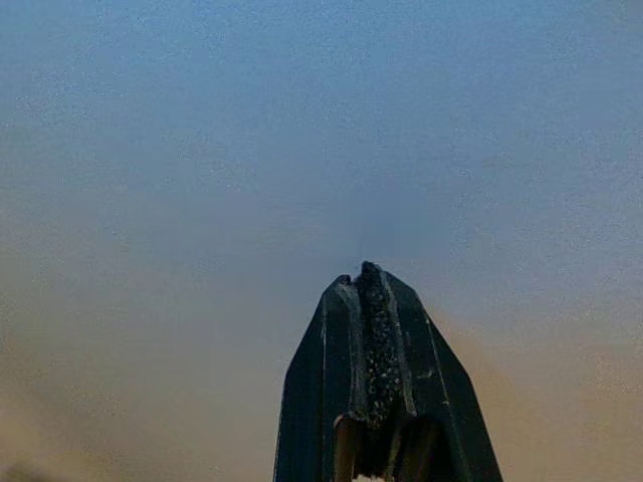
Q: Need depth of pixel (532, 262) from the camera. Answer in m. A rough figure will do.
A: 0.10
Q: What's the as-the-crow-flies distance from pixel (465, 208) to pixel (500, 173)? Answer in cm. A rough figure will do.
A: 1
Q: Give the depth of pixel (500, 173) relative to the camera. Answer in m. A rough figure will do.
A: 0.09
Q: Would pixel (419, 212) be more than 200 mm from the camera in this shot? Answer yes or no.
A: no
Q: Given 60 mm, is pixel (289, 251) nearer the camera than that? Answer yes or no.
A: no
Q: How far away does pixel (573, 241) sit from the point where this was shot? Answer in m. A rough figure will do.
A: 0.09
